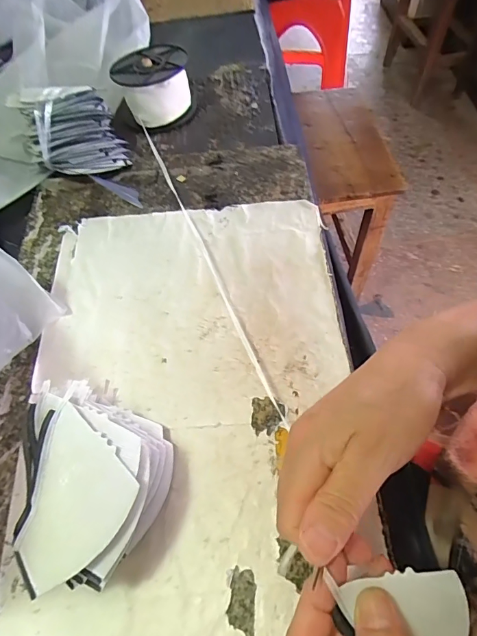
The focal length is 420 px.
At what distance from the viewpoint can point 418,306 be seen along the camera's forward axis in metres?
1.226

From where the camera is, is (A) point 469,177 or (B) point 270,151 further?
(A) point 469,177

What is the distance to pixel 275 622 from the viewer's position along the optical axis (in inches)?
9.84

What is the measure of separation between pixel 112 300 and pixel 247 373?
0.463 feet

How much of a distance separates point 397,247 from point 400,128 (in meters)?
0.651

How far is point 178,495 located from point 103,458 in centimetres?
7.4

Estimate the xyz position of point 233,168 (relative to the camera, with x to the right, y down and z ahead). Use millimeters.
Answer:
(-6, -164, 459)

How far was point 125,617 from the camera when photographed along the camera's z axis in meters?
0.254

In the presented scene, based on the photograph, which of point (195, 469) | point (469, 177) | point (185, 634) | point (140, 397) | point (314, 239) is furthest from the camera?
point (469, 177)

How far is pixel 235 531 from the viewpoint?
275mm

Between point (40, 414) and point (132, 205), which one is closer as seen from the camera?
point (40, 414)

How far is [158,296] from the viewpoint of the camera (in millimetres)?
376

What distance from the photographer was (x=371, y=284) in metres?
1.277

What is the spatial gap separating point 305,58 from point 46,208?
5.543ft

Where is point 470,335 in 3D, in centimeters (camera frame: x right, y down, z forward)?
(13.2, 1.0, 23.7)

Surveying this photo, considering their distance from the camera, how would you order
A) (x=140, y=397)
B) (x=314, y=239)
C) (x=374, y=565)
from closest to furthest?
(x=374, y=565), (x=140, y=397), (x=314, y=239)

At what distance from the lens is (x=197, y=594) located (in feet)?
0.845

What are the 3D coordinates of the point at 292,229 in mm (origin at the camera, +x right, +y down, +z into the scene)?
(53, -87, 408)

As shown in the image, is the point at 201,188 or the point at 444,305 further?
the point at 444,305

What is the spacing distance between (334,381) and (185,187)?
262 millimetres

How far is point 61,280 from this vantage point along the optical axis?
391mm

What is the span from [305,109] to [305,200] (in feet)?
1.859

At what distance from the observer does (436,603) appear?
0.212 meters
